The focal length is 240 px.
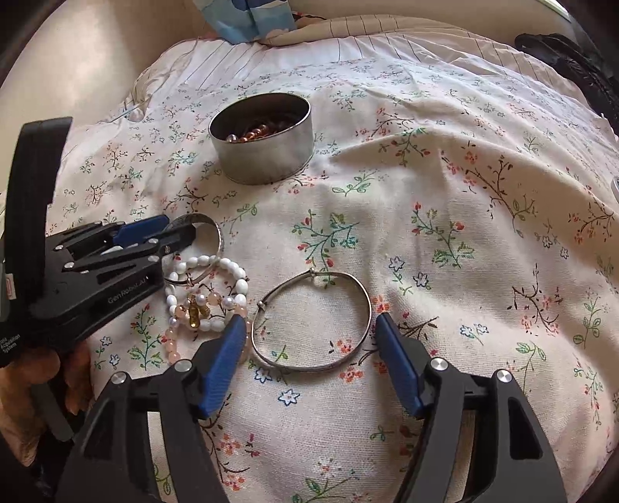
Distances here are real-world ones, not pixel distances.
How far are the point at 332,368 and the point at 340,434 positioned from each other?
0.110ft

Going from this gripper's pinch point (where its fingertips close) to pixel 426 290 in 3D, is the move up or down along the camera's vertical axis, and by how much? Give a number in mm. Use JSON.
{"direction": "up", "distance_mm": 19}

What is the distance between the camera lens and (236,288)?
0.14 m

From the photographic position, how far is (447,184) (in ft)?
0.45

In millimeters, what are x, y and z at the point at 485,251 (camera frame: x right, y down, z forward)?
(107, -5, 118)

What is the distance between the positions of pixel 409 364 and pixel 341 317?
0.05 m

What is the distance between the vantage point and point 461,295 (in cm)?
11.7

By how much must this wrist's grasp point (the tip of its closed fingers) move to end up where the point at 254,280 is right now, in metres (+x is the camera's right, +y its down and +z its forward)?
(-0.036, -0.024, 0.015)

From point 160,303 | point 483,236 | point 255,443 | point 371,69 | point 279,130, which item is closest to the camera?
point 255,443

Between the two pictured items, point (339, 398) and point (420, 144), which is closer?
point (339, 398)

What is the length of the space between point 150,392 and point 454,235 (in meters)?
0.17

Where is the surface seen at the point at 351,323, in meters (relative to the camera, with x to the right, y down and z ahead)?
(0.021, 0.033, 0.120)

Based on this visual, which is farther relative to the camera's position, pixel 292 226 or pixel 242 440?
pixel 292 226

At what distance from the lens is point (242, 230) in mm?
172

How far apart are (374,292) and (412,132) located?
0.432ft

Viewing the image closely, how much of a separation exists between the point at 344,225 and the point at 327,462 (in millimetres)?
135

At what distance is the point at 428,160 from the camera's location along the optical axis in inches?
6.01

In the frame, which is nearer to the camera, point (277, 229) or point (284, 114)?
point (277, 229)

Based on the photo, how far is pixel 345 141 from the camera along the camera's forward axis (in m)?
0.21

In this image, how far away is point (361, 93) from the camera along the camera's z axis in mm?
226

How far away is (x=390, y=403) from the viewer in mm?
87

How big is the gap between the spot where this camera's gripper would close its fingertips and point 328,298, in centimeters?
1.7

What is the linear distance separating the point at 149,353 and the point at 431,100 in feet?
1.10

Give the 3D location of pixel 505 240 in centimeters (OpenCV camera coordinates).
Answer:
(12.5, -1.2, 11.5)

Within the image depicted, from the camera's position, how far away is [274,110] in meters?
0.22

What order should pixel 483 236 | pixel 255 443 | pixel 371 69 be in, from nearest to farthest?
pixel 255 443 → pixel 483 236 → pixel 371 69

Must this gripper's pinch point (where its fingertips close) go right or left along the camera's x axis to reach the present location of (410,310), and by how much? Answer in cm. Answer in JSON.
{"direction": "right", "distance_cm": 5.0}
